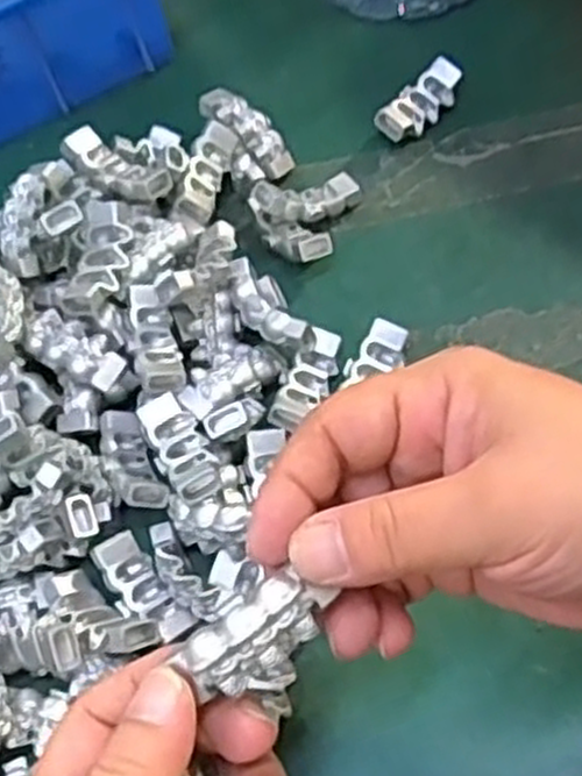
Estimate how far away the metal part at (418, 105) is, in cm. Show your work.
Endpoints: (385, 137), (461, 68)
Real span ≈ 4.7 cm
Span in pixels = sqrt((461 - 385)^2 + (137 - 68)^2) = 103 px
Focal length ≈ 920 px
Distance from the camera = focal length * real span / span in pixels = 920 * 4.7 / 103 = 42.0 cm
